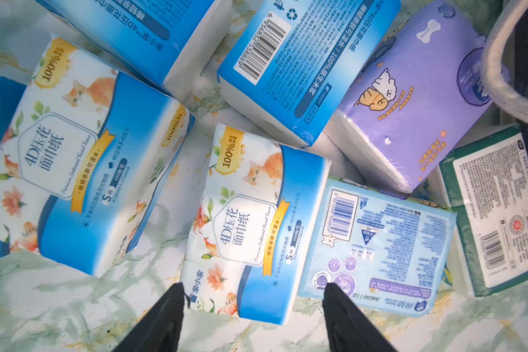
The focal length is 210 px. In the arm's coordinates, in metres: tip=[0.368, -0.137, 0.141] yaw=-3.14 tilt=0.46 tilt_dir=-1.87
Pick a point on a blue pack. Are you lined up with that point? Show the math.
Blue pack: at (294, 61)
Spot straight below the gripper: (238, 247)
Offset right in the picture ~ 0.041 m
Offset up in the picture ~ 0.127 m
Picture right, in the arm's axes = (cos(yaw), sin(yaw)) = (cos(-3.14), sin(-3.14)) = (-1.000, -0.002)
Picture up, in the arm's axes = (-sin(yaw), cos(yaw)) = (0.002, -1.000)
Move = offset right * picture right + offset up * picture up = 0.041 * (-1.000, -0.002) + 0.127 * (0.002, -1.000) = (-0.041, -0.127) m
Target = tip + move = (0.368, -0.137) + (-0.041, -0.127) = (0.327, -0.264) m
Length of the move = sqrt((-0.041)**2 + (-0.127)**2) = 0.133 m
Lined up (within 0.02 m)? 0.133 >= 0.02, so no
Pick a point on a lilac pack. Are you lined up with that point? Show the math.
Lilac pack: at (415, 99)
Spot straight below the gripper: (238, 247)
Offset right in the picture ~ 0.143 m
Offset up in the picture ~ 0.106 m
Picture right, in the arm's axes = (cos(yaw), sin(yaw)) = (cos(-3.14), sin(-3.14)) = (-1.000, -0.002)
Picture up, in the arm's axes = (-sin(yaw), cos(yaw)) = (0.002, -1.000)
Move = offset right * picture right + offset up * picture up = 0.143 * (-1.000, -0.002) + 0.106 * (0.002, -1.000) = (-0.143, -0.106) m
Target = tip + move = (0.368, -0.137) + (-0.143, -0.106) = (0.225, -0.243) m
Length of the move = sqrt((-0.143)**2 + (-0.106)**2) = 0.178 m
Lined up (within 0.02 m)? 0.178 >= 0.02, so no
